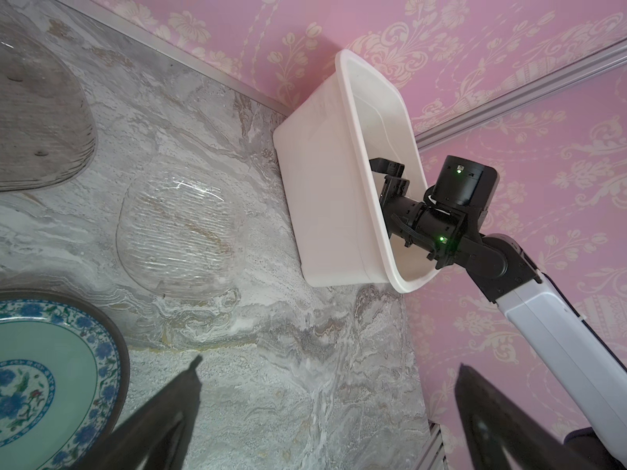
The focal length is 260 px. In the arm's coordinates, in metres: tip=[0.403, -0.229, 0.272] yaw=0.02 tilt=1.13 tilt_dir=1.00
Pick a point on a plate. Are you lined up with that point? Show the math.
Plate: pixel (42, 364)
Spot straight below the gripper: (121, 362)
Gap right in the image ≈ -0.050 m
Gap up in the image ≈ 0.000 m
Image right, in the arm's axes = (cos(yaw), sin(yaw)) = (cos(0.02), sin(0.02)) = (1.000, 0.020)
Image up, in the arm's axes = (-sin(yaw), cos(yaw)) = (-0.020, 1.000)
Move = gap right × image right + gap up × image up = -0.050 × (1.000, 0.020) + 0.000 × (-0.020, 1.000) = (-0.050, -0.001) m
Target = tip + move = (0.403, -0.229) + (-0.050, -0.001) = (0.353, -0.230) m
Distance to move = √((-0.050)² + (-0.001)²) = 0.050 m
Lined up (within 0.02 m)? 0.050 ≥ 0.02, so no
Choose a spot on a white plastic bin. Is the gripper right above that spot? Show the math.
White plastic bin: pixel (350, 126)
Spot straight below the gripper: (121, 362)
Gap right in the image ≈ 0.146 m
Gap up in the image ≈ 0.257 m
Image right, in the arm's axes = (cos(yaw), sin(yaw)) = (cos(0.02), sin(0.02)) = (1.000, 0.020)
Image up, in the arm's axes = (-sin(yaw), cos(yaw)) = (-0.020, 1.000)
Move = gap right × image right + gap up × image up = 0.146 × (1.000, 0.020) + 0.257 × (-0.020, 1.000) = (0.141, 0.260) m
Target = tip + move = (0.403, -0.229) + (0.141, 0.260) = (0.544, 0.031) m
Distance to move = √(0.141² + 0.260²) = 0.296 m
Lined up (within 0.02 m)? 0.296 ≥ 0.02, so no
